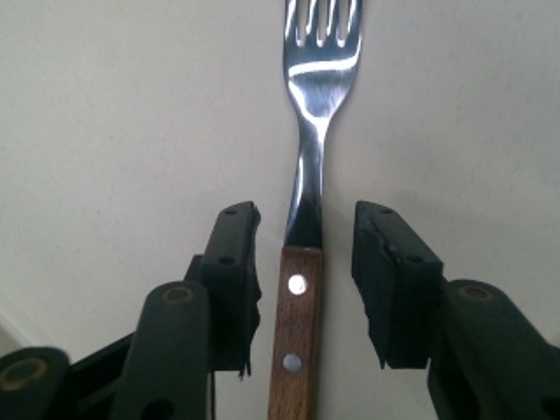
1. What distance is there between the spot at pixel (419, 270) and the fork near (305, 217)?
6.0 cm
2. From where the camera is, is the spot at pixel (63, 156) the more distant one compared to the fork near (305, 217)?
yes
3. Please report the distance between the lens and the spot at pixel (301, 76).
12.5 cm
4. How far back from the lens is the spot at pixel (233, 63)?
13.1 cm
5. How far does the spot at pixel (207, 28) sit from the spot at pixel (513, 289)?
13.2 cm
